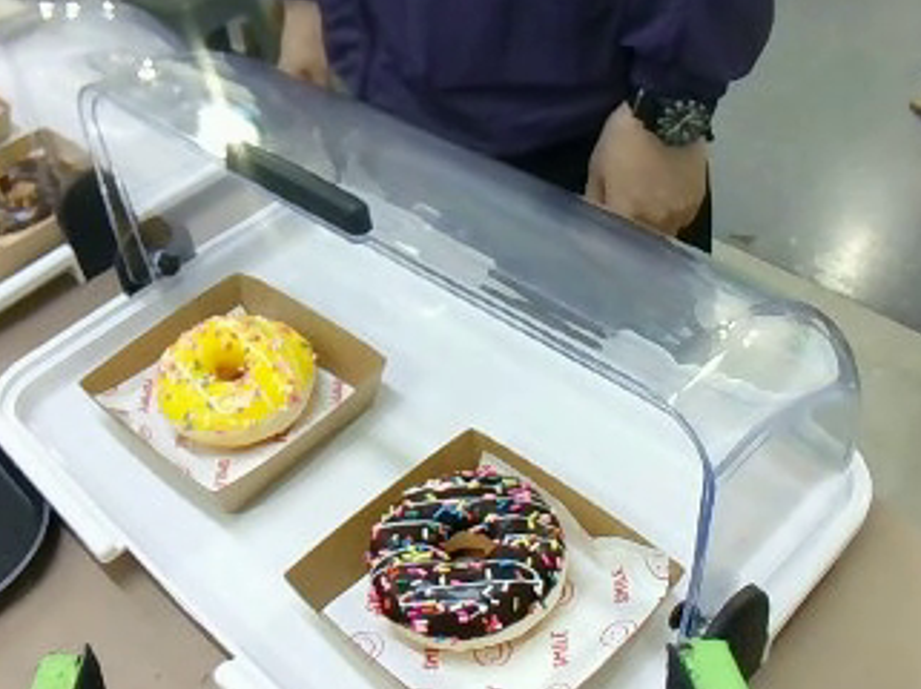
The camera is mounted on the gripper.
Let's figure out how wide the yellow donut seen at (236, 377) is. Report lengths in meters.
0.095 m.
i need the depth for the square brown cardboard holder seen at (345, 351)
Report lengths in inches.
23.8 in.
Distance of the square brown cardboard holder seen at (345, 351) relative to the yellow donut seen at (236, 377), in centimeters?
6.7 cm.
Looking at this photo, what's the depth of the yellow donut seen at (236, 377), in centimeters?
60.4 cm.
